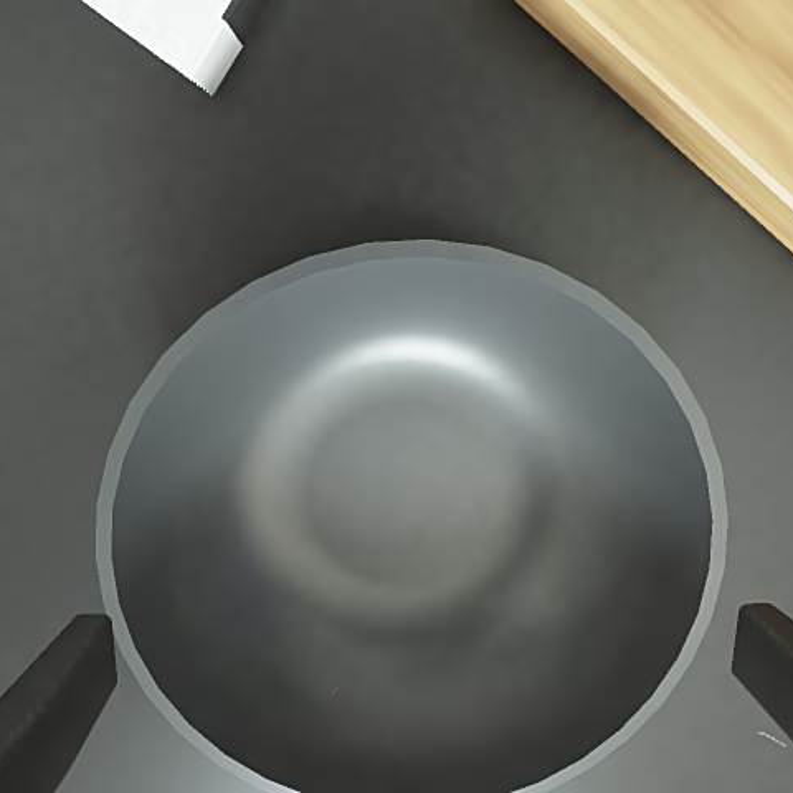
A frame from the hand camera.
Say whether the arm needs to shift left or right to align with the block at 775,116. Right
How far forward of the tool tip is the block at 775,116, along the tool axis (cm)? 5.3 centimetres
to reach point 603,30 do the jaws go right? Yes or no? Yes
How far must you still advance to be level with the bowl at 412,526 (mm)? 71 millimetres
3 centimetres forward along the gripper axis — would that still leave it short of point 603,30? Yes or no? Yes
